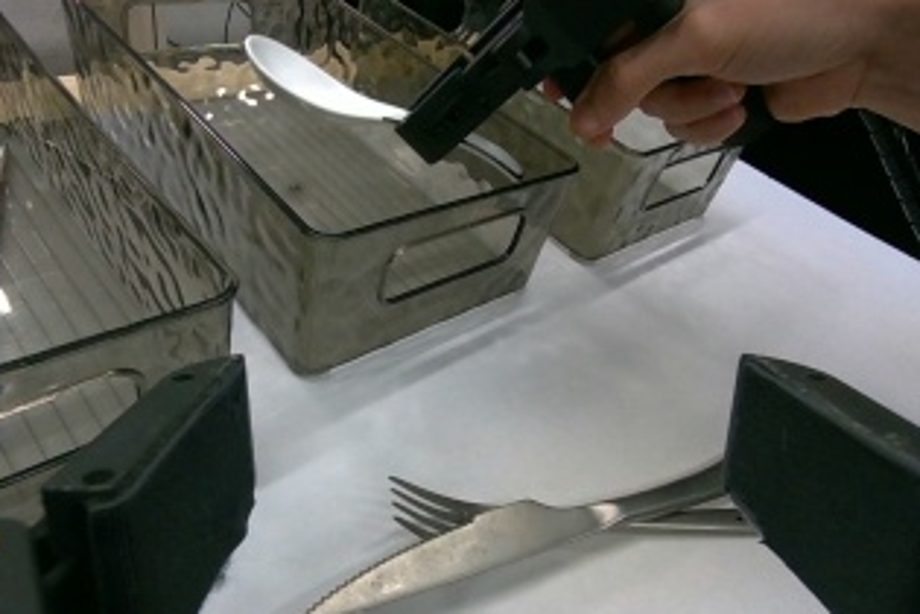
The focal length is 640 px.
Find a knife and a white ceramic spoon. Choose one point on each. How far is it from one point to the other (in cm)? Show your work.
Knife: at (524, 527), depth ≈ 22.9 cm
White ceramic spoon: at (287, 71), depth ≈ 27.7 cm
Offset across the image ≈ 21.0 cm
Depth offset = 27.7 − 22.9 = 4.8 cm
Total distance = √(offset across the image² + depth offset²) = √(21.0² + 4.8²) = 21.5 cm
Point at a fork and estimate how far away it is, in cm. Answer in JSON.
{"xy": [433, 513], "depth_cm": 23.9}
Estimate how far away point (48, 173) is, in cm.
32.0
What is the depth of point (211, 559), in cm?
8.3
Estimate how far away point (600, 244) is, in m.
0.38
